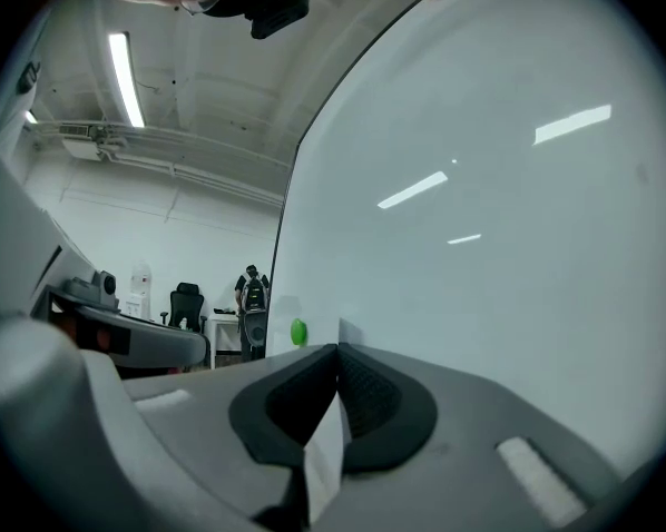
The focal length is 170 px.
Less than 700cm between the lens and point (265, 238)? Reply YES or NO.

YES

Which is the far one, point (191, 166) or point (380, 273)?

Looks like point (191, 166).

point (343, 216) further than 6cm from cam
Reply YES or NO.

YES

